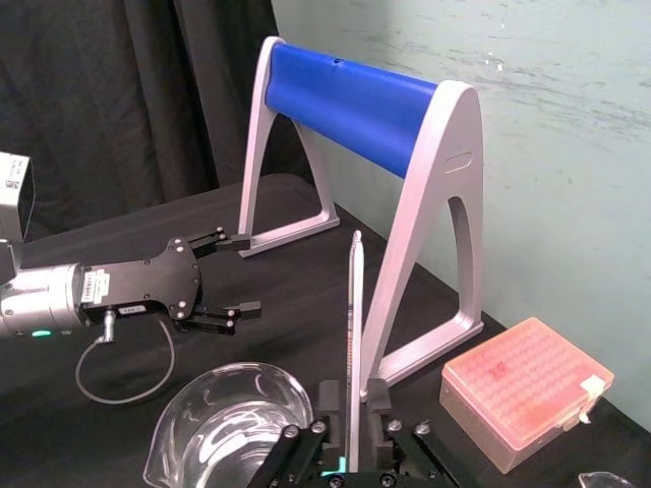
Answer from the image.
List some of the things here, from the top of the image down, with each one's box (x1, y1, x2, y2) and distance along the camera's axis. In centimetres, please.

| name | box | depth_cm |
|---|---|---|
| blue and silver stand | [238, 38, 483, 398] | 26.7 |
| pink pipette tip box | [440, 318, 614, 474] | 31.7 |

